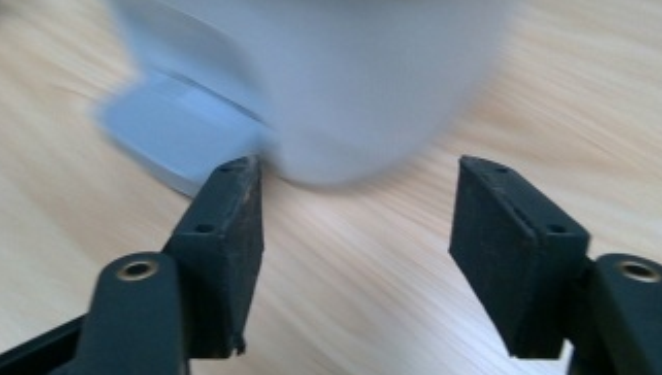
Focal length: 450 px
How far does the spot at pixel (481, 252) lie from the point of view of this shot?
92 millimetres
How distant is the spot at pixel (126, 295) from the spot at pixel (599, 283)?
69 millimetres
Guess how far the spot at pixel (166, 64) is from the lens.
180 millimetres
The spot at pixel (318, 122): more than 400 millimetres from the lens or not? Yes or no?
no
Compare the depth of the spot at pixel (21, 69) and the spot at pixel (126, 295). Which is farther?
the spot at pixel (21, 69)
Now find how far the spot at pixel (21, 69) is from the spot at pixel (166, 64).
117 millimetres
